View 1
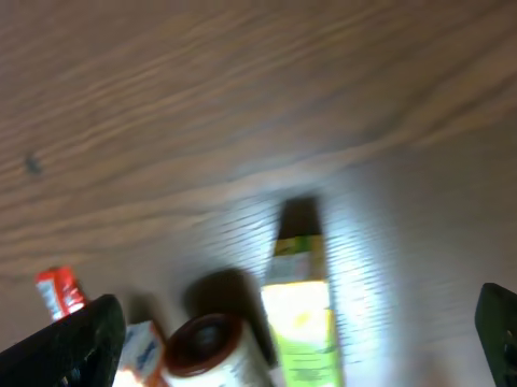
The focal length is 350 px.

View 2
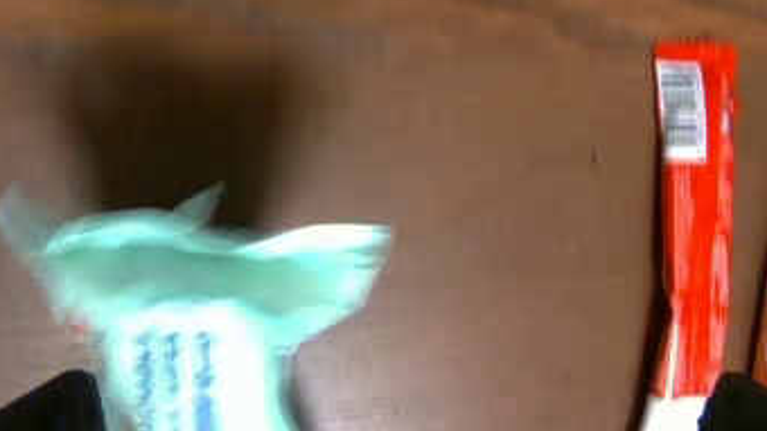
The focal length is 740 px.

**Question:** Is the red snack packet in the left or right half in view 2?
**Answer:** right

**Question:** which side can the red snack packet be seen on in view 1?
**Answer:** left

